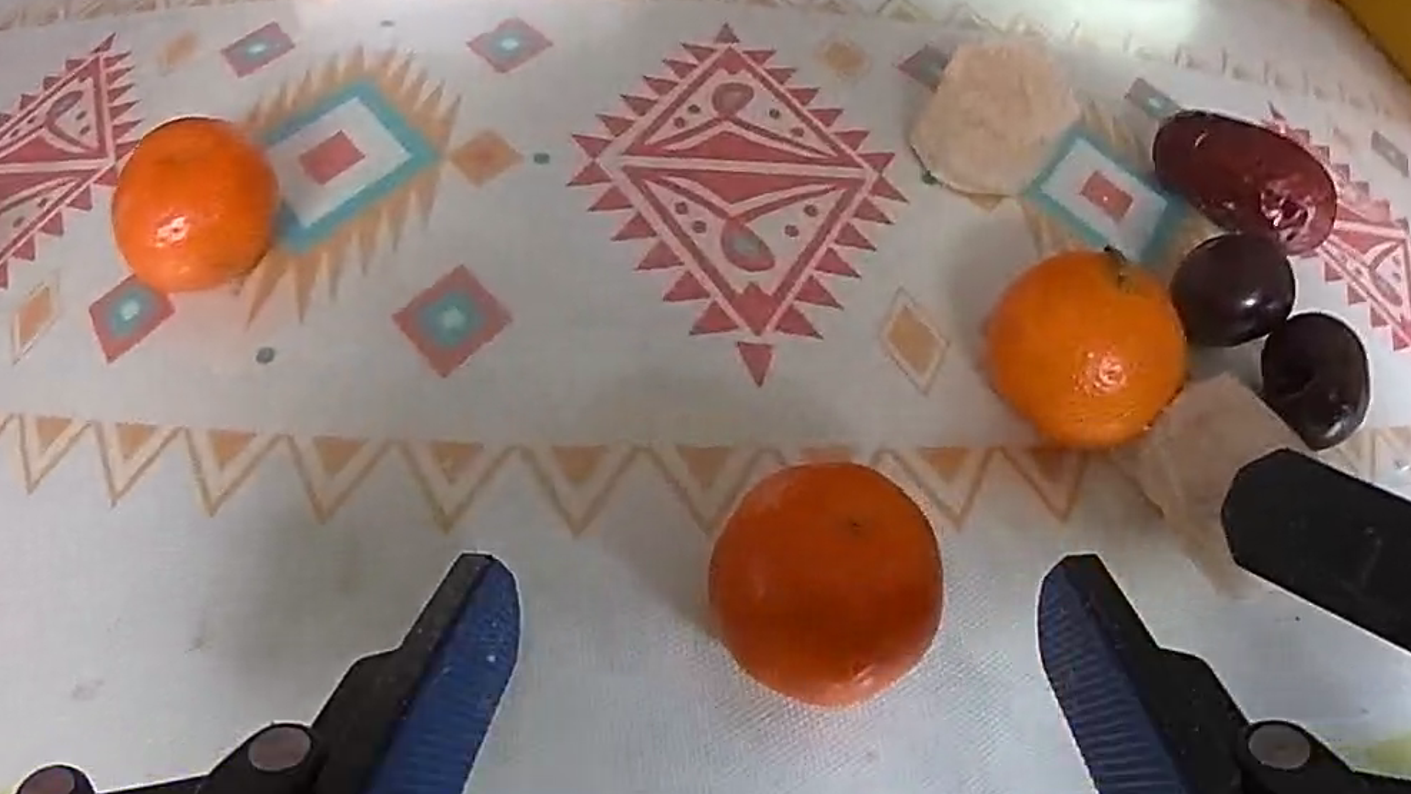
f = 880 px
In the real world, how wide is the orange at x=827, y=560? ~3.1 cm
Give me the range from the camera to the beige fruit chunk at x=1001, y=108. ~18.6 cm
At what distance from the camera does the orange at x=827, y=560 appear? ~11.1 cm
